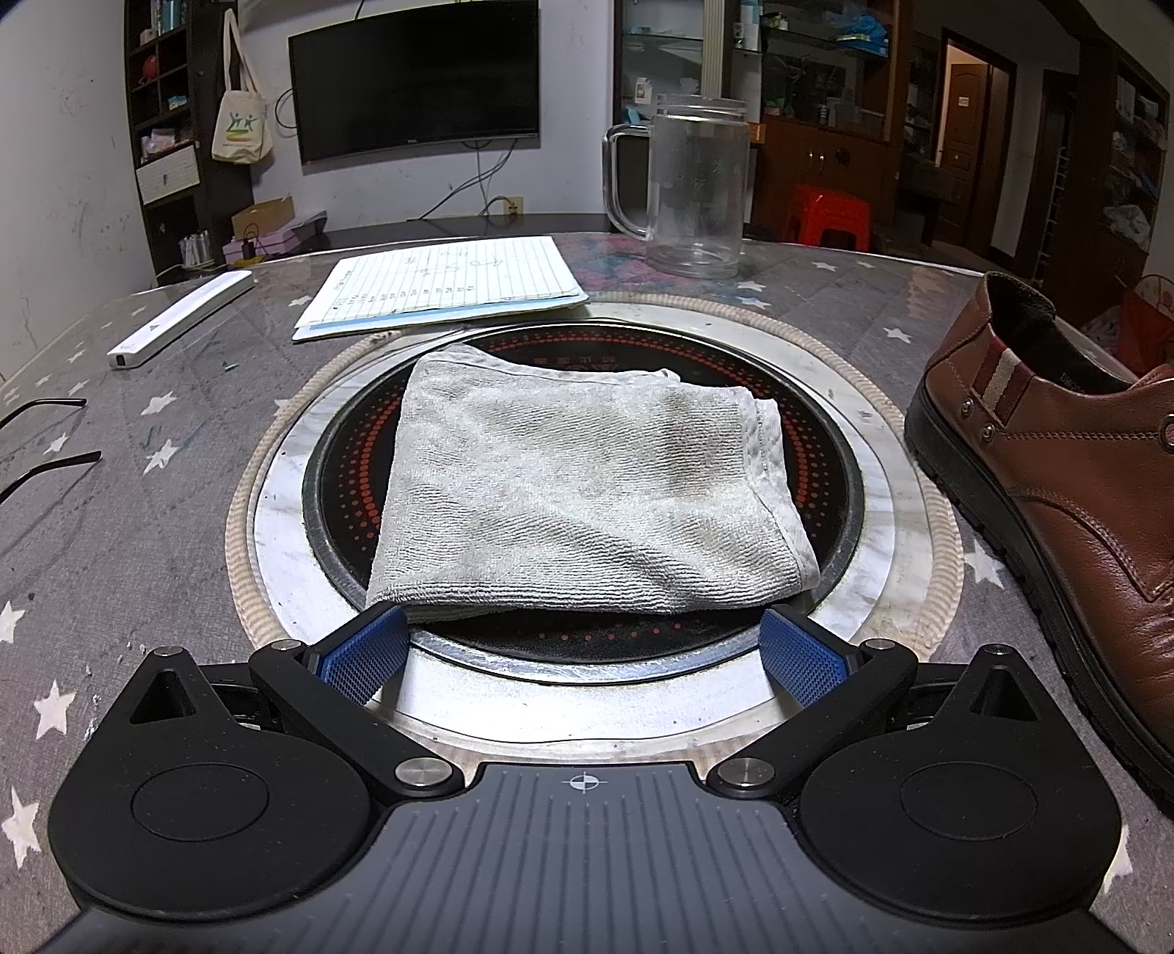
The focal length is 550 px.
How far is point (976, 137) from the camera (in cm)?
290.9
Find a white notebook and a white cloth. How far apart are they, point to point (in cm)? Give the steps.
White notebook: pixel (486, 276), depth ≈ 37.4 cm
White cloth: pixel (625, 492), depth ≈ 18.9 cm
Gap in the image plane ≈ 17.4 cm
Depth gap = 37.4 - 18.9 = 18.5 cm
Straight-line distance = sqrt(gap in the image plane^2 + depth gap^2) = sqrt(17.4^2 + 18.5^2) = 25.4 cm
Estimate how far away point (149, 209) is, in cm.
156.4
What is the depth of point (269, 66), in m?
1.520
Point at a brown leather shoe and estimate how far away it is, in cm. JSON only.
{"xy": [1054, 455], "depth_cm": 13.4}
